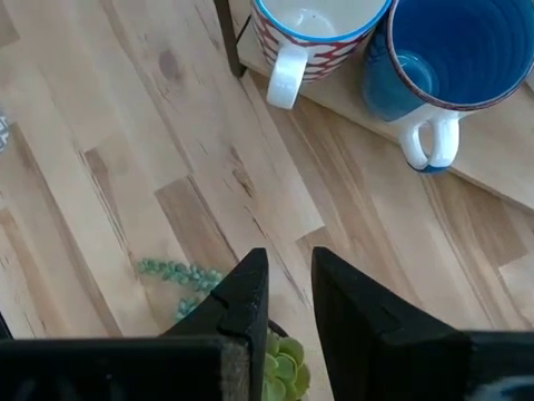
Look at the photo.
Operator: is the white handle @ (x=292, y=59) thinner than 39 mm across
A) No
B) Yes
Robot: B
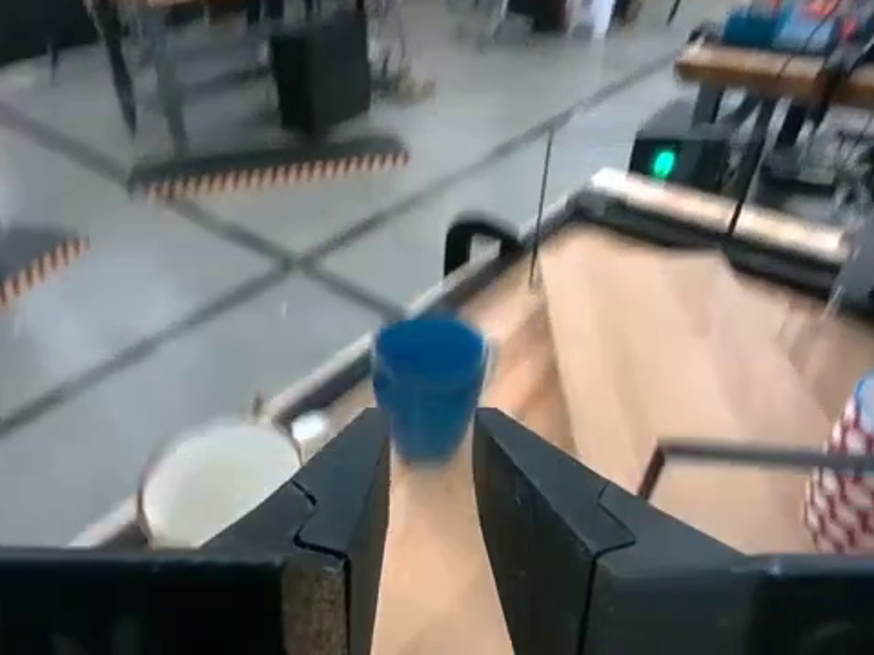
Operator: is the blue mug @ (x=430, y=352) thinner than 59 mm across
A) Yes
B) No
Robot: B
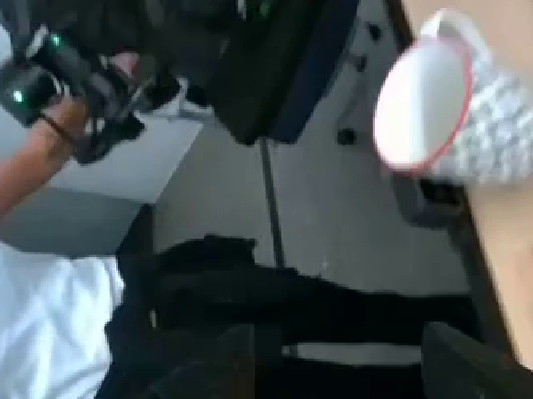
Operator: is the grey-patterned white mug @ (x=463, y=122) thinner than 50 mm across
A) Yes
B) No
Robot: B
